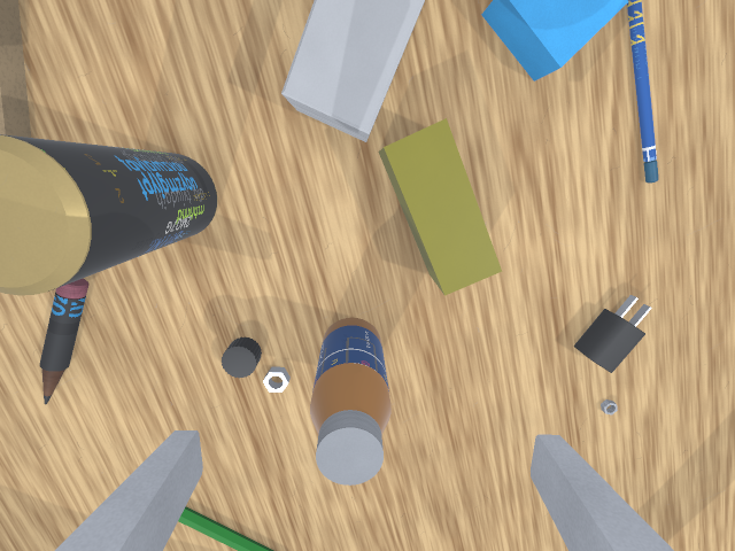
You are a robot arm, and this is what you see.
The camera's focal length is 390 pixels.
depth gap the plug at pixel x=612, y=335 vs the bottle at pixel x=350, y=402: 3.0 inches
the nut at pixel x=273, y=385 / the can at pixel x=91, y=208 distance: 7.4 inches
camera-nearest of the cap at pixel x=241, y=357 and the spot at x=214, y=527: The cap at pixel x=241, y=357
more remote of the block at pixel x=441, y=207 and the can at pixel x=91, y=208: The block
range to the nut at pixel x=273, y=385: 11.3 inches
